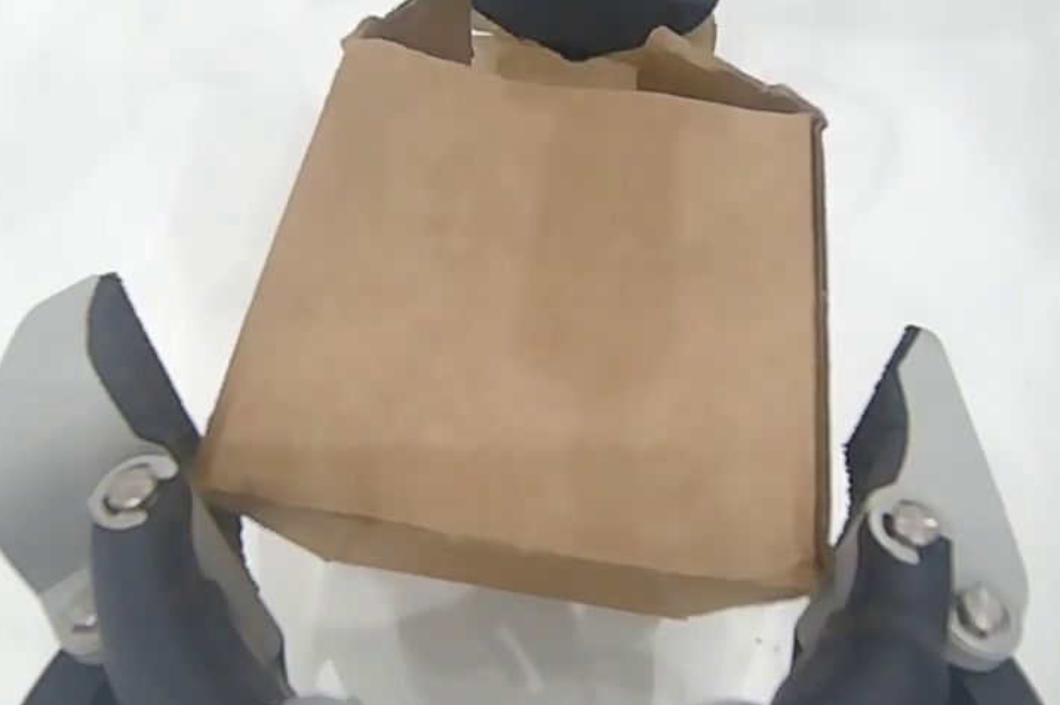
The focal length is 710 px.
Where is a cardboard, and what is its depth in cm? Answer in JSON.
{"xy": [530, 351], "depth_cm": 9.8}
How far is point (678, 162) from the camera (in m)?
0.114
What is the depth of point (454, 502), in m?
0.089
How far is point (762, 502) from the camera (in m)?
0.092
